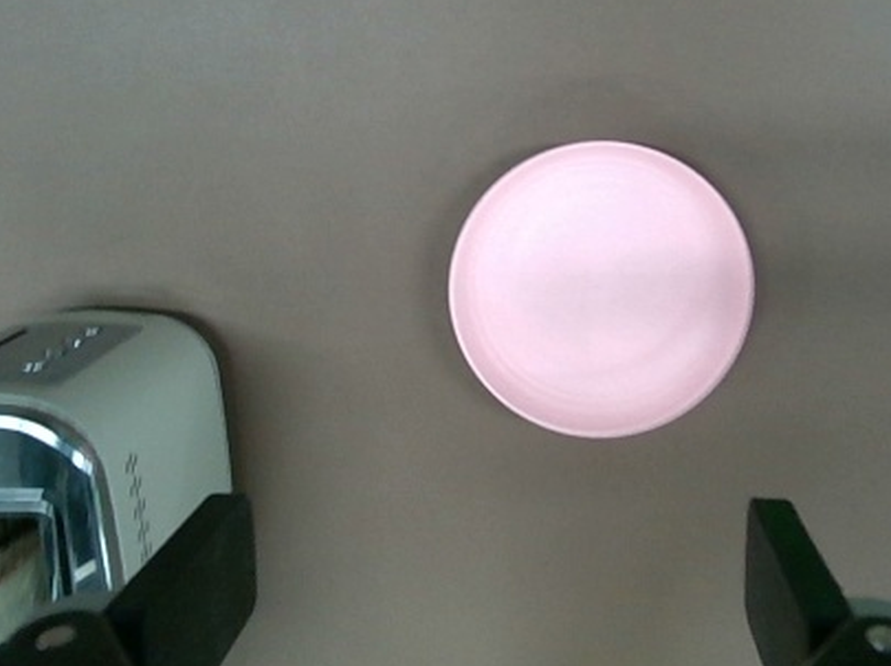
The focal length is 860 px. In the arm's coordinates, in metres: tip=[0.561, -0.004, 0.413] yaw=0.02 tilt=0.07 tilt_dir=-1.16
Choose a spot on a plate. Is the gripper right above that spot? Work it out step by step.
Plate: at (601, 284)
Going straight down, the gripper lands at: (521, 230)
Error right in the picture ≈ 0.054 m
Error up in the picture ≈ -0.039 m
Picture right, in the arm's axes = (cos(yaw), sin(yaw)) = (cos(0.02), sin(0.02)) = (1.000, 0.020)
Picture up, in the arm's axes = (-sin(yaw), cos(yaw)) = (-0.020, 1.000)
Move = error right · picture right + error up · picture up = 0.054 · (1.000, 0.020) + (-0.039) · (-0.020, 1.000) = (0.055, -0.038) m
Target = tip + move = (0.561, -0.004) + (0.055, -0.038) = (0.616, -0.042) m
Distance to move = √(0.055² + (-0.038)²) = 0.067 m
Lined up (within 0.02 m)? 0.067 ≥ 0.02, so no
